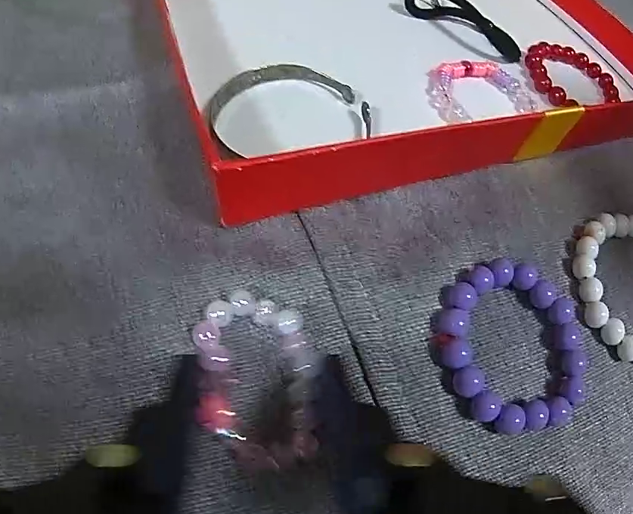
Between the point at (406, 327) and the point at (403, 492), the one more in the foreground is the point at (403, 492).
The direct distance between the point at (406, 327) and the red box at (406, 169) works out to 2 inches.
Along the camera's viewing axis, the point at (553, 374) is 5 inches out.
